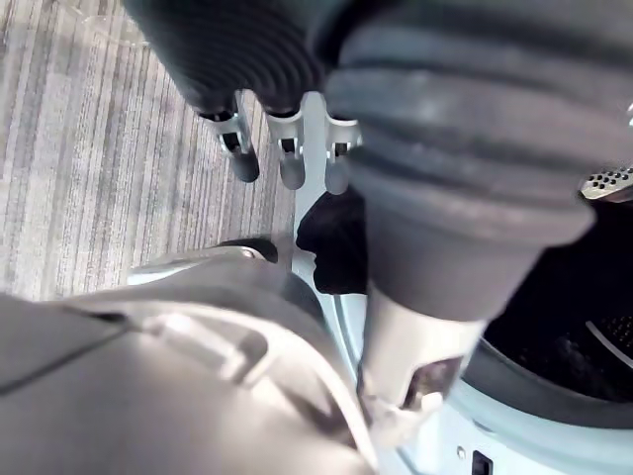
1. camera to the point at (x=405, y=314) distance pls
Roughly 6.5 cm
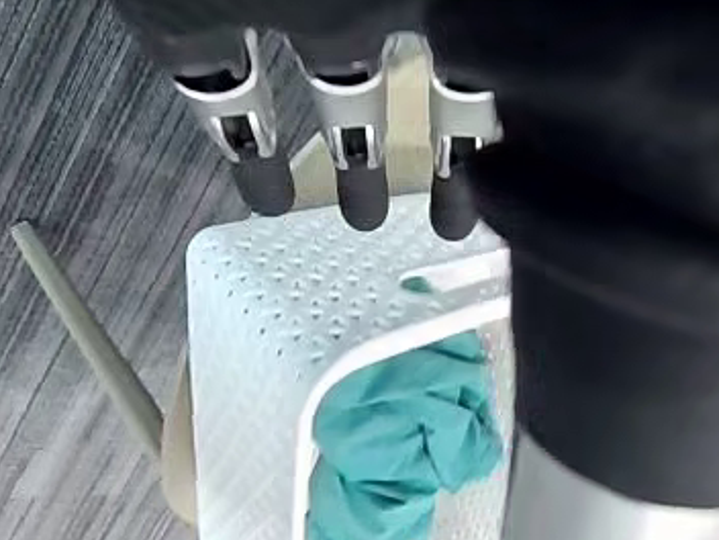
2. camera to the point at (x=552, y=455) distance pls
Roughly 8.0 cm
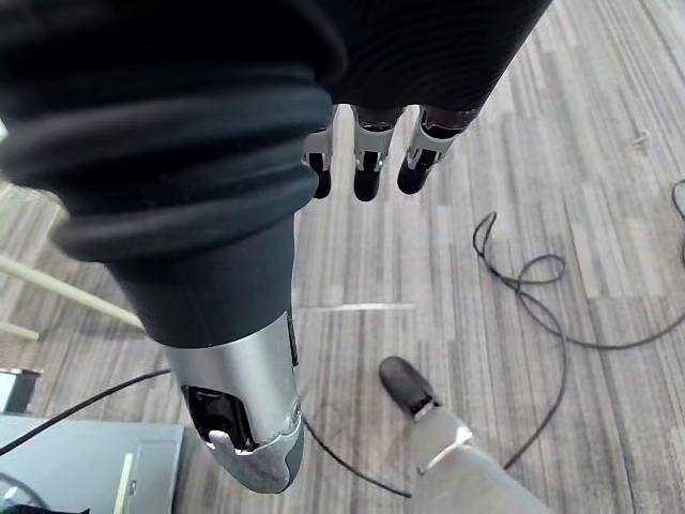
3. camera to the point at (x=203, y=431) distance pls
Roughly 9.0 cm
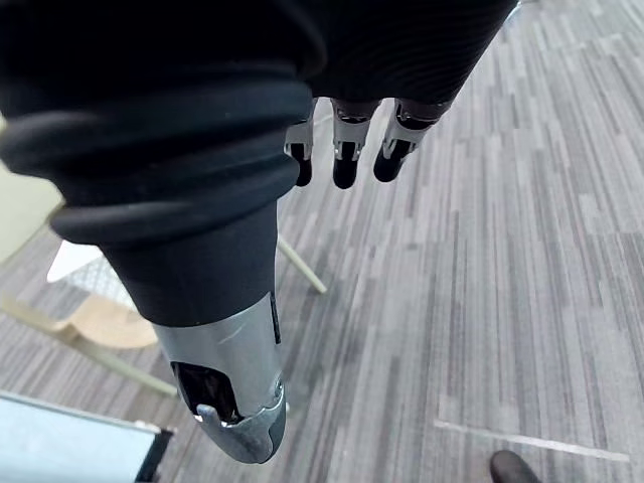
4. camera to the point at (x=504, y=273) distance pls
Roughly 76.2 cm
